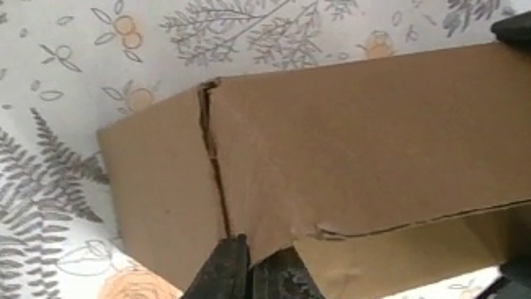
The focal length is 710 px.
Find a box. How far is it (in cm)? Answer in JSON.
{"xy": [422, 164], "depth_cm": 14.0}
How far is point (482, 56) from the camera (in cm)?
18.3
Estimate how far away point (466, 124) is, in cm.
15.3
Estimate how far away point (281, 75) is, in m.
0.166
